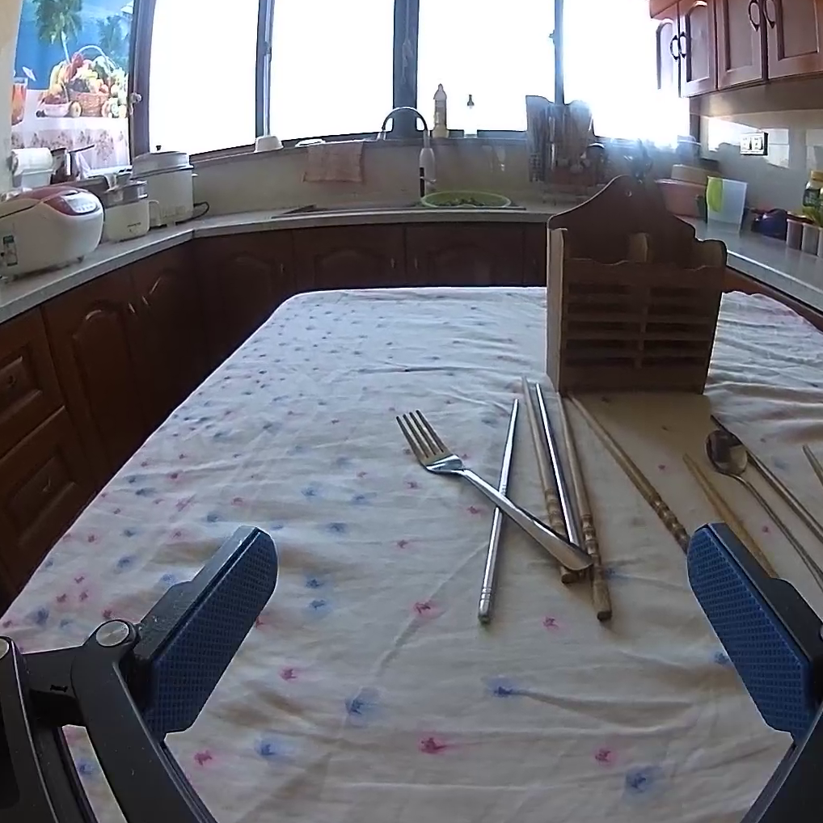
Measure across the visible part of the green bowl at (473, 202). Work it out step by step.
Actual size ≈ 30.7 cm
Edges: (420, 199), (510, 199)
Size in the image = 510 − 420 = 90 px
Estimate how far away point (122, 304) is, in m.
1.028
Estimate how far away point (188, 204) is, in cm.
162.7
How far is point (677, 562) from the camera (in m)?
0.233
